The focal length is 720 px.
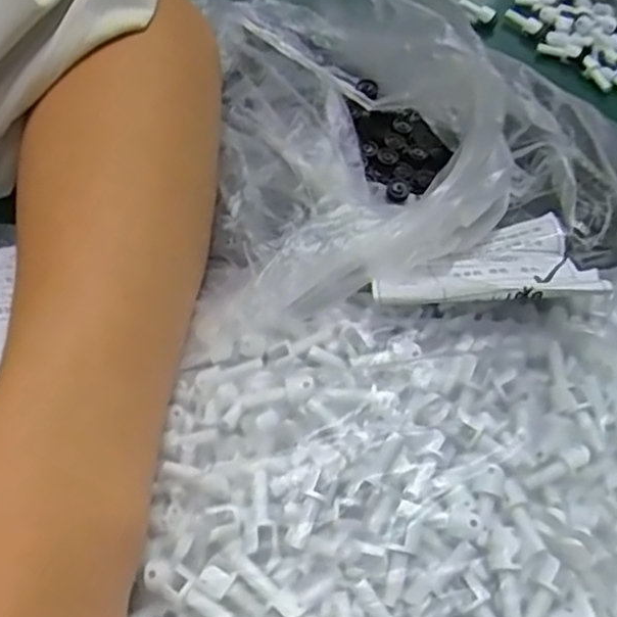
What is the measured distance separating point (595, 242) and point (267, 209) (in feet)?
0.420

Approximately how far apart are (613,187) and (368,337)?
135mm

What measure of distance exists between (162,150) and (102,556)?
159 mm

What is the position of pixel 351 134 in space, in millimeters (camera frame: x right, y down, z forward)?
(19, -75, 311)

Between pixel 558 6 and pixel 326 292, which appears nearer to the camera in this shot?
pixel 326 292

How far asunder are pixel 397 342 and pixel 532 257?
63 millimetres

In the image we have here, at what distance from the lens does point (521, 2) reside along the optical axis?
45.9 cm

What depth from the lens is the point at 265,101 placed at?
0.326 metres

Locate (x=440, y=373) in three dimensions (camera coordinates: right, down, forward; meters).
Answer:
(0.042, 0.021, 0.229)

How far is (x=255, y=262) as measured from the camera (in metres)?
0.265

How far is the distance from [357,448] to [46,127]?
16.4 centimetres

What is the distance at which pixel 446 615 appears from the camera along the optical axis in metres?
0.197

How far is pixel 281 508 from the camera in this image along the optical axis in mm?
215

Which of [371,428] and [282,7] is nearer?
[371,428]

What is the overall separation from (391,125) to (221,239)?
0.120 meters

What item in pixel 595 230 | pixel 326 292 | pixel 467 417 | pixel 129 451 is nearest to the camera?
pixel 129 451

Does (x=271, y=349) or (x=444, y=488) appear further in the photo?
(x=271, y=349)

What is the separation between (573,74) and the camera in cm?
42.2

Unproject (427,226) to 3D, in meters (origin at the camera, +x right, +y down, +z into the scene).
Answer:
(0.041, -0.028, 0.245)

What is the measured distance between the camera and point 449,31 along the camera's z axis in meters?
0.290

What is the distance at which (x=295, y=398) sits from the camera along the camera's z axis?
0.755ft

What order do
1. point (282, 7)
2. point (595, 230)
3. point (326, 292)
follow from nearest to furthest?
1. point (326, 292)
2. point (595, 230)
3. point (282, 7)

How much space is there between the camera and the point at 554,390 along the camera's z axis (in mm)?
240
